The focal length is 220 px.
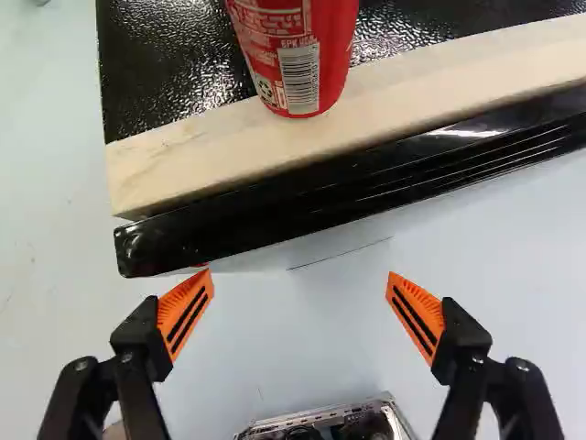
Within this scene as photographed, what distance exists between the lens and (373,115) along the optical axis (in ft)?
0.447

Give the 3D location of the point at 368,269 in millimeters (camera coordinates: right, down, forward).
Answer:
(273, 162, 896)

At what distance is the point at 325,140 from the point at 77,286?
129.0 centimetres

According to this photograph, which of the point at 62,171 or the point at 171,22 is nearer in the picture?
the point at 171,22

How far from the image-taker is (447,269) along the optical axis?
0.890m

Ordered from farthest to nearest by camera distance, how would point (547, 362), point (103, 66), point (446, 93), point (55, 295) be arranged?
point (55, 295) → point (547, 362) → point (103, 66) → point (446, 93)

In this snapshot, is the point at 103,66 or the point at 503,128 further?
the point at 103,66

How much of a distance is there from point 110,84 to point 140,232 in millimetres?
115

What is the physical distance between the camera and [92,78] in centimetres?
114.7

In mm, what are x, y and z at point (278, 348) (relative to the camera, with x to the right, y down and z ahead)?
(-88, 460, 844)

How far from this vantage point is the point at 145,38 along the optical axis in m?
0.166

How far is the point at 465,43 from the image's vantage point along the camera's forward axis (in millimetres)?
144

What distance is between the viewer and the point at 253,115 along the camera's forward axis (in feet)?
0.465

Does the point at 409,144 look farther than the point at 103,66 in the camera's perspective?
No

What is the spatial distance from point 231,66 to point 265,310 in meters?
0.843

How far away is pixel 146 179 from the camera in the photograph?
0.140 m

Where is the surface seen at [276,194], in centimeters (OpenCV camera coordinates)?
(-1.6, -2.2, 14.0)

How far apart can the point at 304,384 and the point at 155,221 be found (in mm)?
905

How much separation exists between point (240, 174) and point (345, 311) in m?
0.841

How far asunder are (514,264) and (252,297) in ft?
3.525

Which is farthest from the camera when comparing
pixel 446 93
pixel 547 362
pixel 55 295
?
pixel 55 295

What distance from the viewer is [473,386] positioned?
0.091 metres

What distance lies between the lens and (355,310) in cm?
86.8
